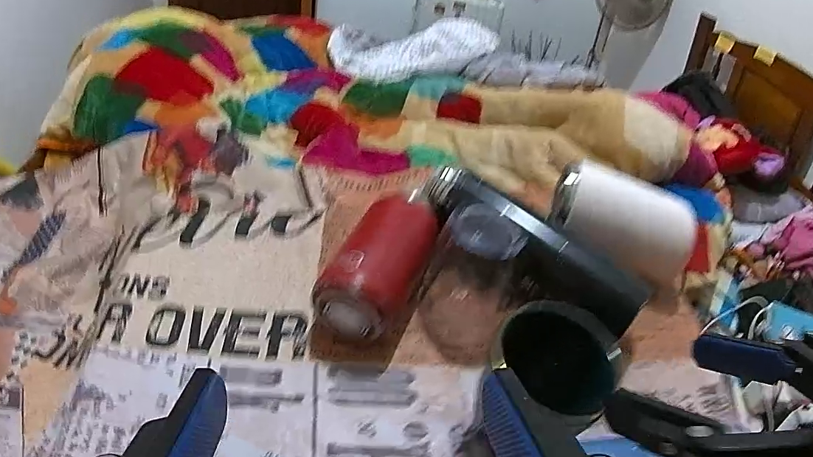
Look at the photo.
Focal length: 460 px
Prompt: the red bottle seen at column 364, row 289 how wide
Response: About 6 cm.

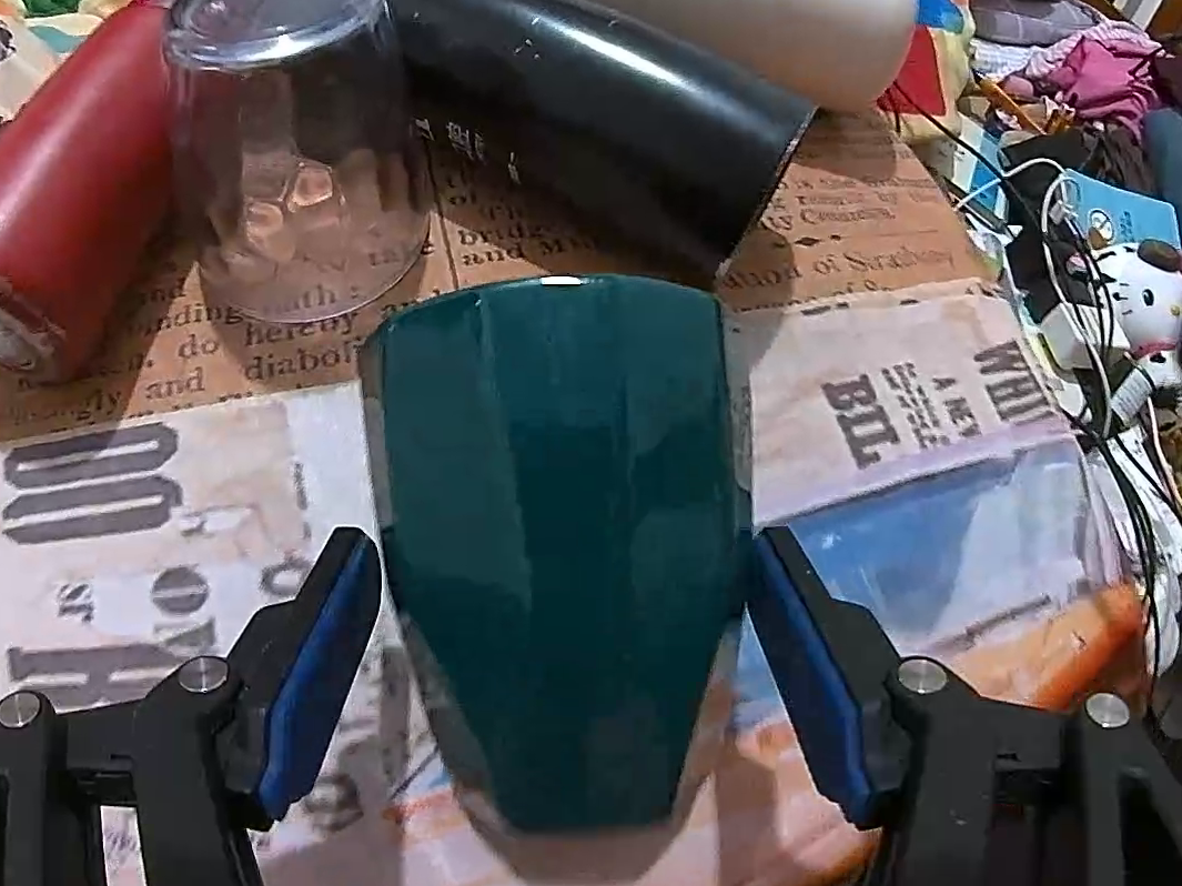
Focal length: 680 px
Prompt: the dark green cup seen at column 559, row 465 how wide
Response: About 6 cm.

